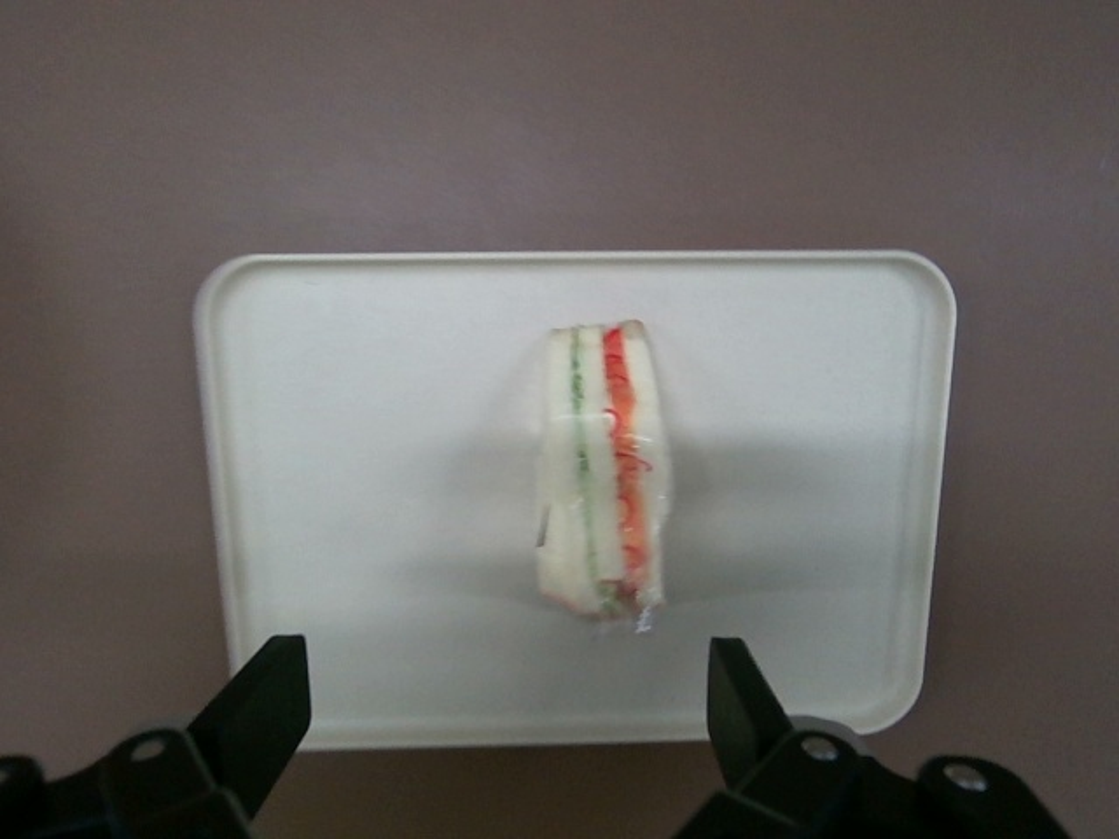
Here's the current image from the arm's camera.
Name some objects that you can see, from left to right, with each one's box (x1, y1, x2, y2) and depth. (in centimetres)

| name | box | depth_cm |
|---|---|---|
| white plastic tray | [196, 252, 955, 748] | 34.6 |
| wrapped sandwich | [539, 320, 671, 624] | 31.8 |

